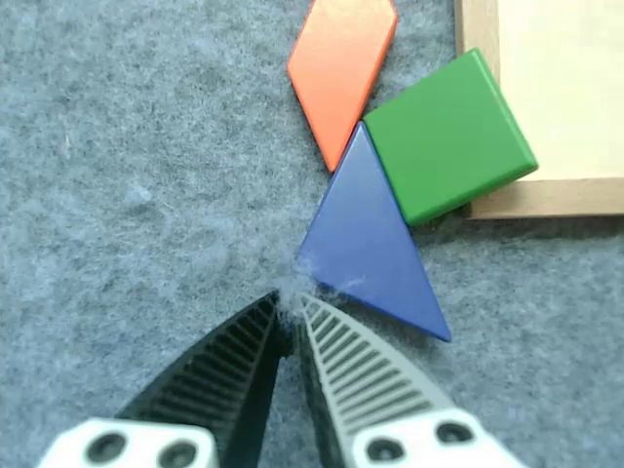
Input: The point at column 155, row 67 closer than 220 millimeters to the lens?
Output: yes
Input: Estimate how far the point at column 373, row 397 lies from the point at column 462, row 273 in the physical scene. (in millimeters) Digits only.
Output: 59
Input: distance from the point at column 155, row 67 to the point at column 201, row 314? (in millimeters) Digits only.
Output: 78
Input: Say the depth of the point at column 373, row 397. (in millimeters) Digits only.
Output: 84
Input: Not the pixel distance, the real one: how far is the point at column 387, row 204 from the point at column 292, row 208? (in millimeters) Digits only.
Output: 29
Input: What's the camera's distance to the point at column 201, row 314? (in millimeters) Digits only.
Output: 134
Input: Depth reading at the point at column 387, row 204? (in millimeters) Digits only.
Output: 121
